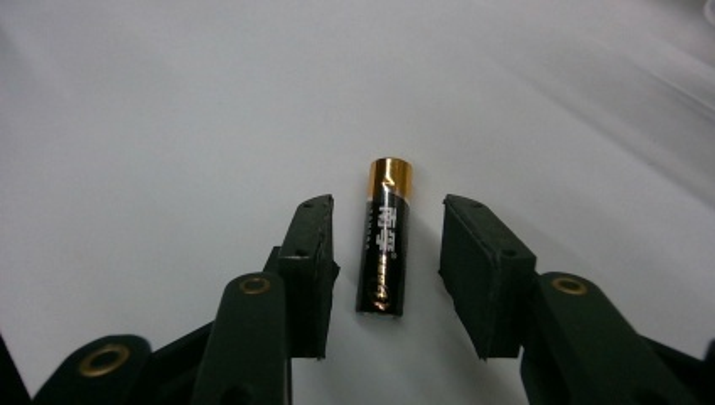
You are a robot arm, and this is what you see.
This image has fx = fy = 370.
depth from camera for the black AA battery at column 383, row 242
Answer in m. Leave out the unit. 0.11
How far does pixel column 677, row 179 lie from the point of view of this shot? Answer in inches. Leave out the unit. 5
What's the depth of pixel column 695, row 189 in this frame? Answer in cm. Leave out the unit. 12
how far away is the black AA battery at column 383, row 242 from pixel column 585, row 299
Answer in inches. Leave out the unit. 2
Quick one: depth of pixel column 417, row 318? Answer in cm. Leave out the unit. 11
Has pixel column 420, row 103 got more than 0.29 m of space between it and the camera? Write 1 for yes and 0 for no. 0
